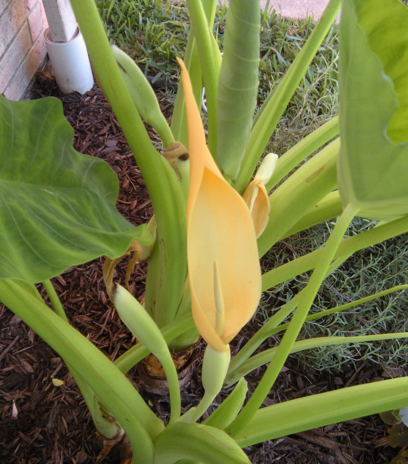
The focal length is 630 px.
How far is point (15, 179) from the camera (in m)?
0.856
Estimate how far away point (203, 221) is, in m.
0.692
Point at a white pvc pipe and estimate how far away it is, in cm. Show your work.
Position in the image: (70, 63)
Endpoints: (48, 28), (83, 93)
Size in pixels = sqrt((83 - 48)**2 + (93 - 28)**2) = 74 px
Physical size ~ 17.0 cm
Depth = focal length * physical size / size in pixels = 630 * 17.0 / 74 = 144.7 cm
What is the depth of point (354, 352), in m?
1.207
